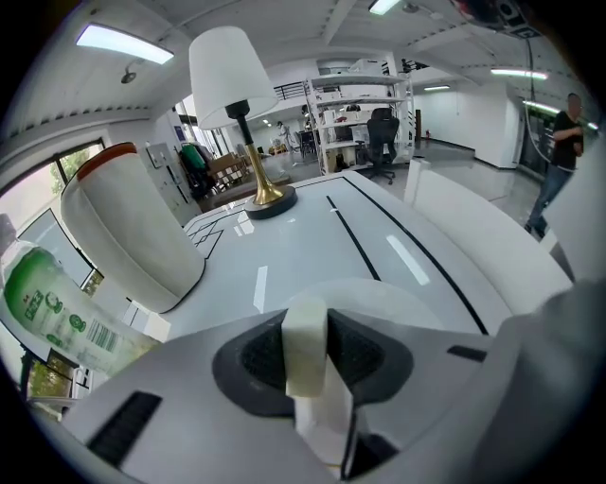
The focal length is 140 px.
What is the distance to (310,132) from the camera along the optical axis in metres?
3.593

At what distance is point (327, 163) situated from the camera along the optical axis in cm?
239.4

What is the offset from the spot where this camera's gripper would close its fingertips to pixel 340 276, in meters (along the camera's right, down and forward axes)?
(0.033, -0.012, 0.050)

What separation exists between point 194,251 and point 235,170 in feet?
12.479

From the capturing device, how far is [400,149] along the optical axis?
2.349 meters

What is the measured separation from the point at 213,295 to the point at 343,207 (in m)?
0.266

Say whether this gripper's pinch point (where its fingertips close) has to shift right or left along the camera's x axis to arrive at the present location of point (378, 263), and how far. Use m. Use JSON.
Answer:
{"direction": "right", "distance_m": 0.079}

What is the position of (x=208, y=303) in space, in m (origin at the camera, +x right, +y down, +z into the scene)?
(-0.134, 0.089, 0.167)

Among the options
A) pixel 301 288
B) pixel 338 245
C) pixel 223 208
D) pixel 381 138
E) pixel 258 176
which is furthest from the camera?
pixel 381 138

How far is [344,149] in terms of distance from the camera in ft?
7.995

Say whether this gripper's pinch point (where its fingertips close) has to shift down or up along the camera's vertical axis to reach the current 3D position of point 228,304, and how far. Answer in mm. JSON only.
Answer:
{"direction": "down", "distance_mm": 30}

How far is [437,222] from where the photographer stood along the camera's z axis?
18.7 centimetres

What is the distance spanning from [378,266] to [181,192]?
3.490 m

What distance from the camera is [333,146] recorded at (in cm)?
225.5

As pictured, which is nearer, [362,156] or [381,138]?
[381,138]

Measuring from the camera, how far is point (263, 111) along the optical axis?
237 millimetres

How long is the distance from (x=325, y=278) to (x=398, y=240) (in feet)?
0.372

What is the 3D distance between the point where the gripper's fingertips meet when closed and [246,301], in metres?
0.098

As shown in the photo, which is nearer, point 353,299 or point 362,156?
point 353,299

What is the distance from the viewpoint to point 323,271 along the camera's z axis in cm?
17.0

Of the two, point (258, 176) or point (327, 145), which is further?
point (327, 145)

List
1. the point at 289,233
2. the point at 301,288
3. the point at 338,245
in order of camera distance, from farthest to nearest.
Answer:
the point at 289,233 > the point at 338,245 > the point at 301,288

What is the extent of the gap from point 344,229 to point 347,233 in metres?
0.011

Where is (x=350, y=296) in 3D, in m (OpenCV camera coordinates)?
(0.044, 0.055, 0.131)

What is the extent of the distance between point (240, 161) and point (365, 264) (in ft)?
13.303

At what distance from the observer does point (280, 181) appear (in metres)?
2.863

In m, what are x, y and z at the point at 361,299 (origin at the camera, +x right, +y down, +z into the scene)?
(0.053, 0.056, 0.125)
